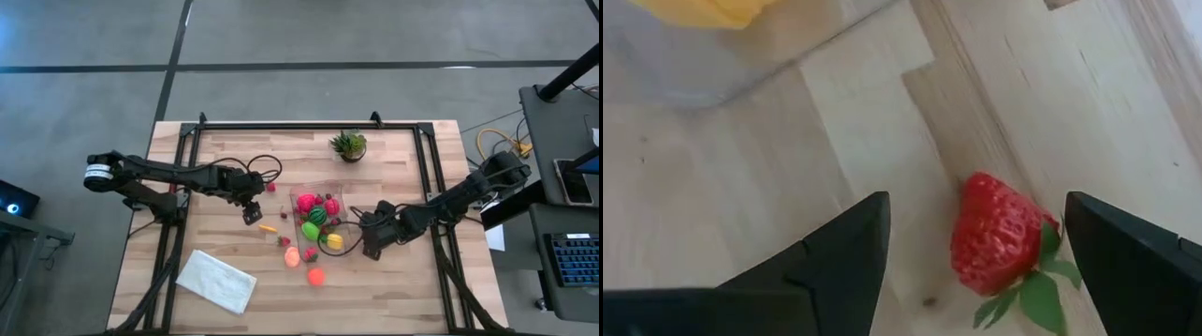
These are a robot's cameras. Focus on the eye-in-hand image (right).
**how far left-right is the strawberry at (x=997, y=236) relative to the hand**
0.1cm right.

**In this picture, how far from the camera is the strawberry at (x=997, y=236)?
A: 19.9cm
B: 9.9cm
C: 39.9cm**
B

